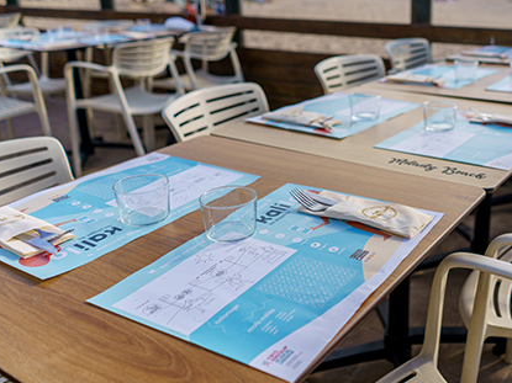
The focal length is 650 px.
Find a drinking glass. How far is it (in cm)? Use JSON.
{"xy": [228, 213], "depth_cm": 103.9}
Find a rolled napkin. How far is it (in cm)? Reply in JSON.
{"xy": [374, 214], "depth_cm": 108.2}
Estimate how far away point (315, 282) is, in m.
0.932
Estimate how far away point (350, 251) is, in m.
1.001
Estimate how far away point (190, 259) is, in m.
0.989
